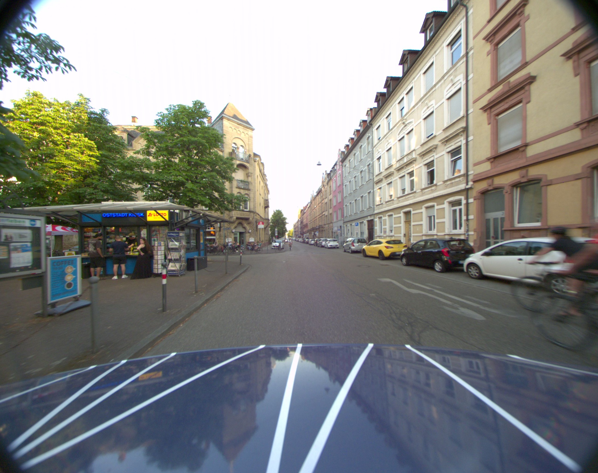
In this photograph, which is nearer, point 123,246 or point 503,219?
point 123,246

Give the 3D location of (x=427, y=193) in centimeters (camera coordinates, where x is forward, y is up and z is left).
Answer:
(1610, 344, -975)

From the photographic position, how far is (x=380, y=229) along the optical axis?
24729mm

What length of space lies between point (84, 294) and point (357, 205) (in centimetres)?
3153

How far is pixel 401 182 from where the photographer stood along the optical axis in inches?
785

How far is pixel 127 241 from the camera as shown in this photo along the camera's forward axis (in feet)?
29.3

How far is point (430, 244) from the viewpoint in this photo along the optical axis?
31.8 feet

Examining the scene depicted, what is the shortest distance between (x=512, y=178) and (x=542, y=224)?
2.55 m

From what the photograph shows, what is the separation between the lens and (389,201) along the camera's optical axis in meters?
21.6

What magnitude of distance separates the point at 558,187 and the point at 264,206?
36.2m

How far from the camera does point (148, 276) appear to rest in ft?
26.8

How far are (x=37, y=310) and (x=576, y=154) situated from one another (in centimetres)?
1735

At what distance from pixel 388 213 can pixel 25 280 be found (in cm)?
2348

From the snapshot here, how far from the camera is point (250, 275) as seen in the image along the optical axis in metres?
9.88

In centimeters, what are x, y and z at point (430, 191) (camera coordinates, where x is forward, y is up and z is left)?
(1571, 356, -976)

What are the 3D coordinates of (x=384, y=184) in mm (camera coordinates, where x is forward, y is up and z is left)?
(22942, 5912, -9207)

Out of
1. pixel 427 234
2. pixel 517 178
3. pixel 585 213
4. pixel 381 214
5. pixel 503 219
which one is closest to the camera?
pixel 585 213

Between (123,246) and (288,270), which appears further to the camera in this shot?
(288,270)

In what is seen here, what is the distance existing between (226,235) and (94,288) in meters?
19.8

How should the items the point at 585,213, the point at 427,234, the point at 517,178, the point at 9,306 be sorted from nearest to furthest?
the point at 9,306, the point at 585,213, the point at 517,178, the point at 427,234

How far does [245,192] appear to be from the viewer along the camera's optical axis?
2768cm

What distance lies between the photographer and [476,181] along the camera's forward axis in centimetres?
1173

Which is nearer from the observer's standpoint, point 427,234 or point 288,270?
point 288,270
